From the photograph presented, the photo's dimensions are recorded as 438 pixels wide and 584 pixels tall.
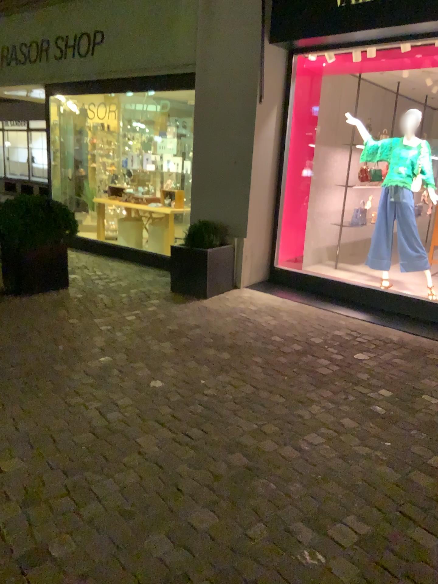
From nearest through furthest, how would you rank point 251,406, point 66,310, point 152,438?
point 152,438 < point 251,406 < point 66,310

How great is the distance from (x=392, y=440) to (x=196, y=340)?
1.76 m

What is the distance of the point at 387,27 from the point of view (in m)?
4.13

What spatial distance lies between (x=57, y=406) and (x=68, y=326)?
4.40 ft

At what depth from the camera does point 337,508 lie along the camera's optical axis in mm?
2049

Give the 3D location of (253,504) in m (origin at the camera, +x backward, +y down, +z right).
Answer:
(-2.05, 0.92, 0.15)

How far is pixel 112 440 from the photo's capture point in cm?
248

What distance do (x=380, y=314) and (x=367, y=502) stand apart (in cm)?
291

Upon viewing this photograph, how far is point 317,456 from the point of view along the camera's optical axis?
2.41 meters

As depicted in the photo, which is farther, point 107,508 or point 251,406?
point 251,406

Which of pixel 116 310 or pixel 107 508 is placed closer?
pixel 107 508

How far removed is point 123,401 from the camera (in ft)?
9.43

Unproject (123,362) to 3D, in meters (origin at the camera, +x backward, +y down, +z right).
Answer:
(-3.40, 0.54, -0.66)

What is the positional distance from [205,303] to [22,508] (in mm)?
3092

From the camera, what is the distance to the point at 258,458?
2.37 m

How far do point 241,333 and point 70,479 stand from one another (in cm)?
215

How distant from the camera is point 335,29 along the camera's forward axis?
4.37 meters

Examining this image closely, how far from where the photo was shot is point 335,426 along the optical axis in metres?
2.68

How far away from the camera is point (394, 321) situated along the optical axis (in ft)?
15.0

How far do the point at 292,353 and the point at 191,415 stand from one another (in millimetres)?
1203

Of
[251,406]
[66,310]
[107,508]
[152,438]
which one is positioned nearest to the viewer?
[107,508]

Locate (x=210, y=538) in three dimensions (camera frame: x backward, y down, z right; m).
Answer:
(-1.85, 0.96, -0.03)
